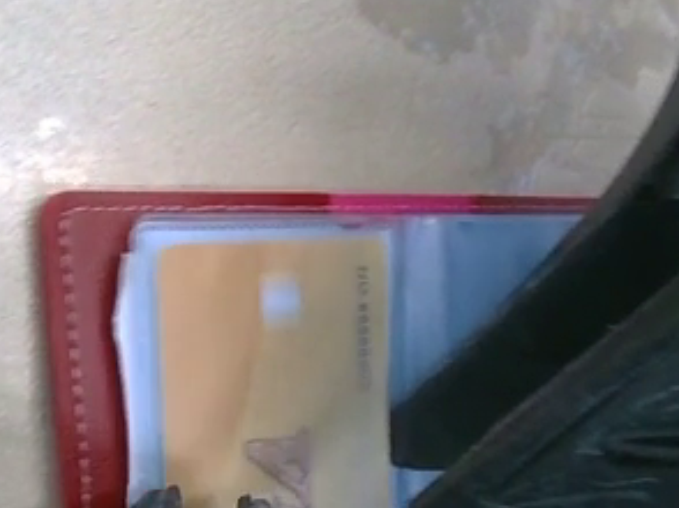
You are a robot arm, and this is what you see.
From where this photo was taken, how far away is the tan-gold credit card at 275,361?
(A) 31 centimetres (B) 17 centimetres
(B)

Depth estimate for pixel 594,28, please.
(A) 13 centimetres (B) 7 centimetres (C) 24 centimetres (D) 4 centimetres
(C)

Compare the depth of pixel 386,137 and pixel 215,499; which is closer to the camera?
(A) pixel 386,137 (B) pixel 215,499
(B)

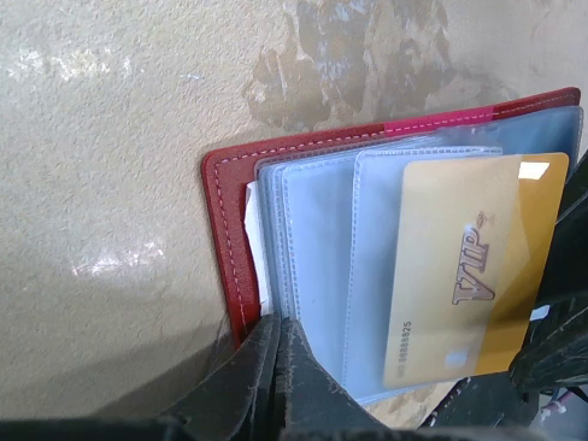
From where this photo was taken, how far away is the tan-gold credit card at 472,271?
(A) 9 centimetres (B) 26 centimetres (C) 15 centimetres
(C)

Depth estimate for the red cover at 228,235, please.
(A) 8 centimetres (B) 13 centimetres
(B)

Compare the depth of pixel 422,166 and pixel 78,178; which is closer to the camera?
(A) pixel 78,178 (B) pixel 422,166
(A)

